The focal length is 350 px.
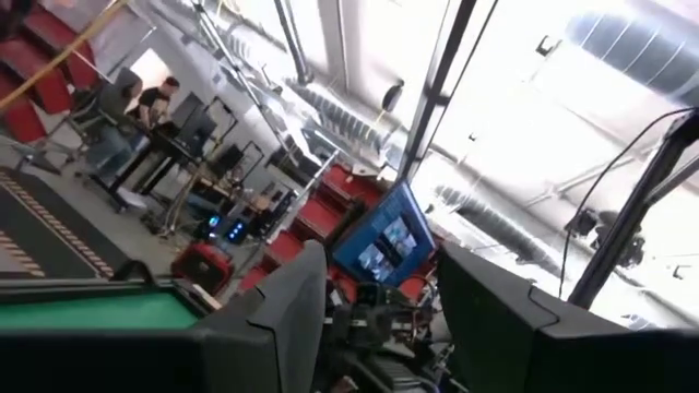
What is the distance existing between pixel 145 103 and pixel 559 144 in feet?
14.77

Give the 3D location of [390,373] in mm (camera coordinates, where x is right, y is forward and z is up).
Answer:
(123, 1136, -562)

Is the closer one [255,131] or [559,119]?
[559,119]

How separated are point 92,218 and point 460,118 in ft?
12.01

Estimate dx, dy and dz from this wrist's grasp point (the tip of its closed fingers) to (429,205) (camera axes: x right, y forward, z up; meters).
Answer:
(0.902, 4.062, -0.051)

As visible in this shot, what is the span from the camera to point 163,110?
4.34 meters

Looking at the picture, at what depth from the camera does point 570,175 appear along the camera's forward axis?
3.29 metres

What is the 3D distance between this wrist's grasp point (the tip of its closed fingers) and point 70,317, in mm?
579

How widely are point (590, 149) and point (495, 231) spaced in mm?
1456

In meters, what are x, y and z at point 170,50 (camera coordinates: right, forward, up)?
(-2.274, 4.396, 1.870)

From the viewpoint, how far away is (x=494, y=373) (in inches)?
2.96

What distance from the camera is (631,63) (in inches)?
66.19

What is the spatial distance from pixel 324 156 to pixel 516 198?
2.58m

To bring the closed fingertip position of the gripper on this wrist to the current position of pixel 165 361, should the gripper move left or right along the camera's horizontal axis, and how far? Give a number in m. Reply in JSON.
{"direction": "left", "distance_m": 0.029}

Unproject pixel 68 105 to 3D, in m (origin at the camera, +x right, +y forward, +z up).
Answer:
(-2.946, 3.626, 0.980)

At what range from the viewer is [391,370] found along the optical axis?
1.16m

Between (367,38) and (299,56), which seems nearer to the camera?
(367,38)

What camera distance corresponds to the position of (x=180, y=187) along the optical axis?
4747 millimetres

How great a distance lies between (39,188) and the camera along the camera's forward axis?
307.2cm

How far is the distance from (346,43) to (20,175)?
10.519ft

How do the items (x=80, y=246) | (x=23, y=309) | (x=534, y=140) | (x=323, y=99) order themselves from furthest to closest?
(x=323, y=99) → (x=534, y=140) → (x=80, y=246) → (x=23, y=309)

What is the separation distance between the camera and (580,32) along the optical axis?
1.71m

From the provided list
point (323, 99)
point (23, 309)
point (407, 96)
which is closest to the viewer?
point (23, 309)

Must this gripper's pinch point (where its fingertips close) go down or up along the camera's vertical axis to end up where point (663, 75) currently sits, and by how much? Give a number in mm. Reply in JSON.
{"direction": "up", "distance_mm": 604}

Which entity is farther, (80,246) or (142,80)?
(142,80)

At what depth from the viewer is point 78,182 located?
3.85 m

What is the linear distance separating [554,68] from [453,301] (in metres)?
2.99
